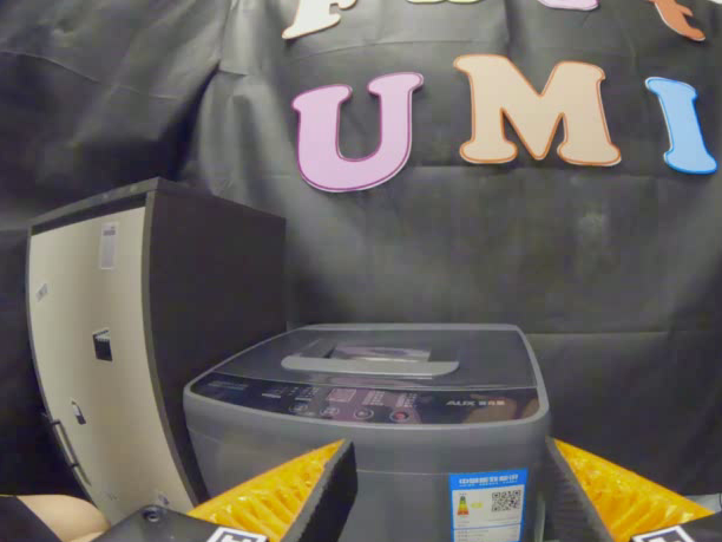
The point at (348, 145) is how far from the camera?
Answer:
78.6 cm
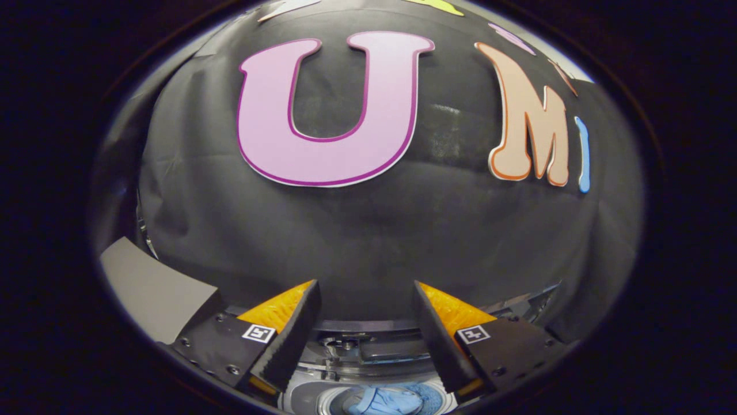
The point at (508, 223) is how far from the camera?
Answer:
27.3 cm
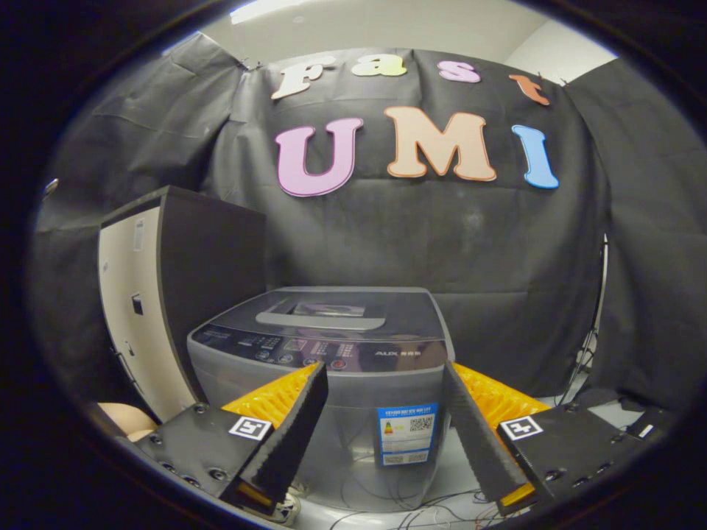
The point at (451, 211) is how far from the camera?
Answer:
58.9 cm
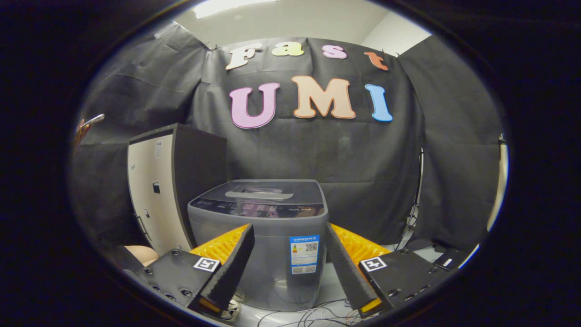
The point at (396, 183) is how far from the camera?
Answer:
76.2 cm
